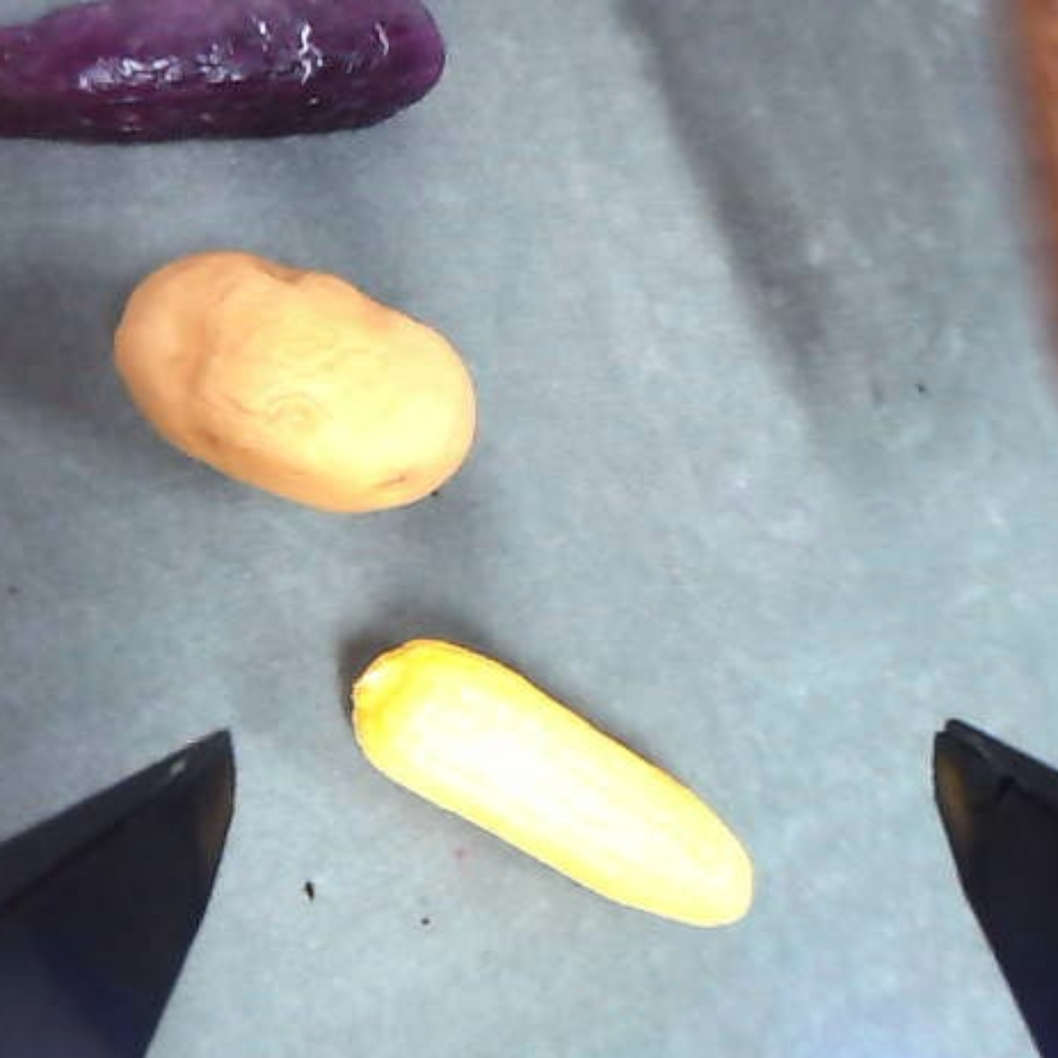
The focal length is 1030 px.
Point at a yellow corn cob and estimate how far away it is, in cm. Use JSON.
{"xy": [451, 725], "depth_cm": 27.4}
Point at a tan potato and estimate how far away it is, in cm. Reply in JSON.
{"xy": [314, 394], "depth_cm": 26.2}
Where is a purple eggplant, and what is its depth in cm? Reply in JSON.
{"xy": [106, 69], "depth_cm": 28.9}
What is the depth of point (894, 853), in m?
0.37
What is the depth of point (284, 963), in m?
0.28
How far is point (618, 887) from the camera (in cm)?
29.8
